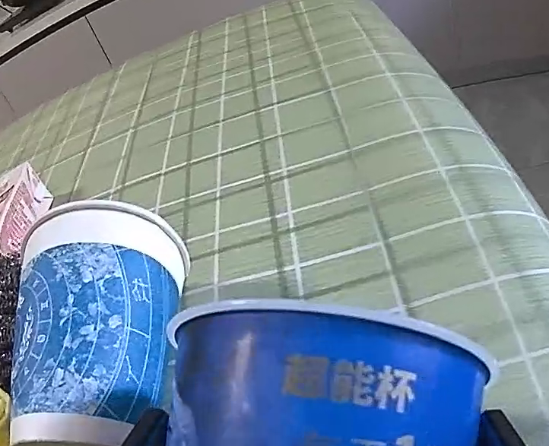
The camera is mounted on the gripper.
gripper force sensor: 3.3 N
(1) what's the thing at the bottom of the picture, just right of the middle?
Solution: it's a blue cup with chinese writing on it.
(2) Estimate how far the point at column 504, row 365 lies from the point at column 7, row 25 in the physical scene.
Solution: 192.9 centimeters
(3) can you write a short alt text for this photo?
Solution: two cups on a checked tablecloth
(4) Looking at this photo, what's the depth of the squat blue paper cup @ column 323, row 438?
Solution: 7.4 centimeters
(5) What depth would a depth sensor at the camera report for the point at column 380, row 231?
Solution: 18.9 centimeters
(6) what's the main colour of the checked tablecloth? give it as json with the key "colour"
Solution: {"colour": "green"}
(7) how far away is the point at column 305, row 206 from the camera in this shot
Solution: 21.3 centimeters
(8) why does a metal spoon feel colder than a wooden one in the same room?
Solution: metal conducts heat away from your hand faster than wood does.
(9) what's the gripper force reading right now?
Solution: 3.3 N
